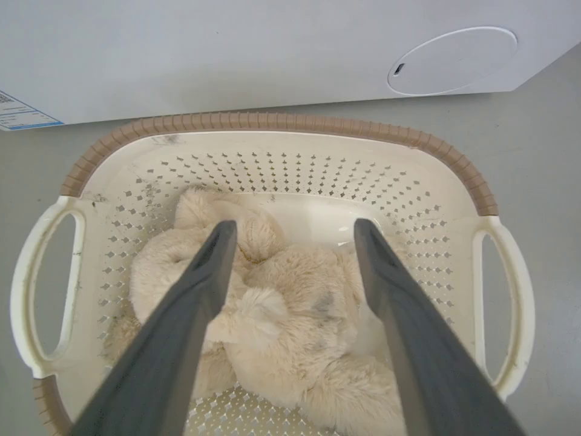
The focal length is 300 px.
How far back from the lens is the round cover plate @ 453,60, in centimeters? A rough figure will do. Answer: 26
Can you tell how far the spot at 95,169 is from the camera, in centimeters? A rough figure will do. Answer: 22
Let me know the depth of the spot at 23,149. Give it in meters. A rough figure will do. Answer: 0.39
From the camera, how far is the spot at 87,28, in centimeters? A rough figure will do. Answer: 20
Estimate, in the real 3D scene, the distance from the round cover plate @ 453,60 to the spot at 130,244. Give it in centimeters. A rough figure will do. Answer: 34
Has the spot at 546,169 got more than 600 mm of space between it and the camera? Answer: Nope.
